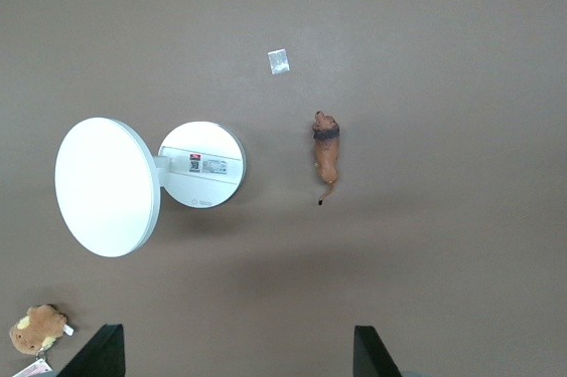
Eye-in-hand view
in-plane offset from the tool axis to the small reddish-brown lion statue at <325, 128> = right: 3.3 in; up: 4.2 in
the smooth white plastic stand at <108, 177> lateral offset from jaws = left: 4.7 in
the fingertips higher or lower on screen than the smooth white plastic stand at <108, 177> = lower
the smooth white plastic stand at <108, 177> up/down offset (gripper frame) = up: 2.2 in
